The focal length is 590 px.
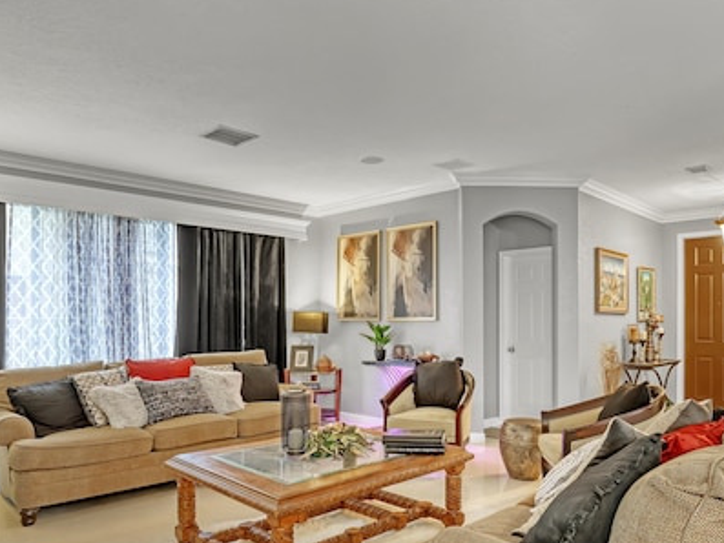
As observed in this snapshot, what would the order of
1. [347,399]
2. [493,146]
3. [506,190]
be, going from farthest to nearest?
[347,399]
[506,190]
[493,146]

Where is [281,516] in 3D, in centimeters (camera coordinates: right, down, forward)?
(-32, 100, 236)

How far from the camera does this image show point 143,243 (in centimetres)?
591

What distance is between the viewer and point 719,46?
9.22 feet

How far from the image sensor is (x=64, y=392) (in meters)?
4.10

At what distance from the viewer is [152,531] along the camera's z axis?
130 inches

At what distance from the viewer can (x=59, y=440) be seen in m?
3.69

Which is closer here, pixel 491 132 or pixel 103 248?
pixel 491 132

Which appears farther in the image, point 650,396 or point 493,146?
point 493,146

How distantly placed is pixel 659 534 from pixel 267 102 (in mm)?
3213

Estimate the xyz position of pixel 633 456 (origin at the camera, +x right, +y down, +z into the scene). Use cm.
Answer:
(77, 52, 158)

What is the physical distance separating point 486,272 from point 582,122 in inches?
94.8

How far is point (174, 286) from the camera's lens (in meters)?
6.04

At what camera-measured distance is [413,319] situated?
601 cm

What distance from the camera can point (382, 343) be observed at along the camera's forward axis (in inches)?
241

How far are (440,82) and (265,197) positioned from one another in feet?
11.7

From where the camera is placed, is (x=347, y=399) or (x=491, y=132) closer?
(x=491, y=132)

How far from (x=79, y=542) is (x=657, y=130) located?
173 inches

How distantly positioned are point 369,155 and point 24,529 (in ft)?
11.3

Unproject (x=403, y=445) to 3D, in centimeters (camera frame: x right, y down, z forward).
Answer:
(22, 92, 304)

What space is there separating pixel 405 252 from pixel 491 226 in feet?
3.20

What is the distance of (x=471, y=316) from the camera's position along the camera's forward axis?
545cm

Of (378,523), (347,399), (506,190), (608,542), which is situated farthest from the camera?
(347,399)
